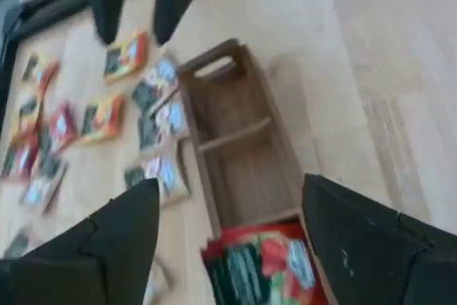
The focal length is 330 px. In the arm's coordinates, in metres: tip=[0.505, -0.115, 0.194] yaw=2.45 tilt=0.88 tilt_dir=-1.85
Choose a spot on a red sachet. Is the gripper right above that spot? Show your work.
Red sachet: at (261, 260)
Spot straight below the gripper: (313, 238)
Error right in the image ≈ -0.029 m
Error up in the image ≈ -0.019 m
Image right, in the arm's axes = (cos(yaw), sin(yaw)) = (cos(2.45), sin(2.45)) = (-0.770, 0.638)
Image up, in the arm's axes = (-sin(yaw), cos(yaw)) = (-0.638, -0.770)
Move = error right * image right + error up * image up = -0.029 * (-0.770, 0.638) + (-0.019) * (-0.638, -0.770) = (0.034, -0.004) m
Goal = tip + move = (0.505, -0.115) + (0.034, -0.004) = (0.539, -0.119) m
Length of the move = sqrt(0.034^2 + (-0.004)^2) = 0.034 m
Lined up (within 0.02 m)? 0.034 >= 0.02, so no
